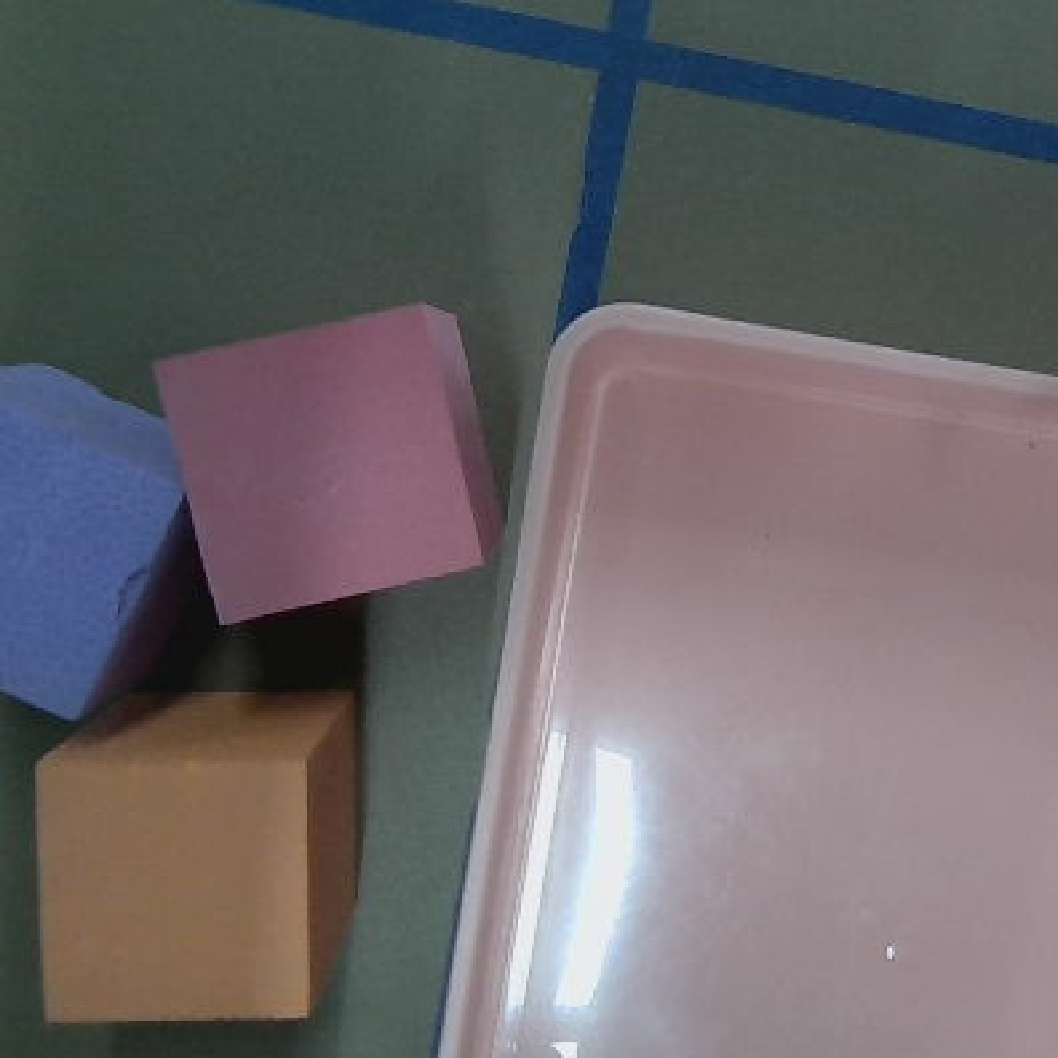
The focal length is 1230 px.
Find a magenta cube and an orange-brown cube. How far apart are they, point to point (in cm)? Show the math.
Magenta cube: at (329, 447), depth: about 26.7 cm
Orange-brown cube: at (193, 813), depth: about 27.8 cm
Difference across the image: about 8.9 cm
Depth difference = 27.8 - 26.7 = 1.1 cm
Total distance = sqrt(difference across the image^2 + depth difference^2) = sqrt(8.9^2 + 1.1^2) = 9.0 cm
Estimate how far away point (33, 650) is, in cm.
27.0
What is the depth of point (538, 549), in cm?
23.4
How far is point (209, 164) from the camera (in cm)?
31.5
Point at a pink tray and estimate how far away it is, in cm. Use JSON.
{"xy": [1013, 765], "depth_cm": 34.8}
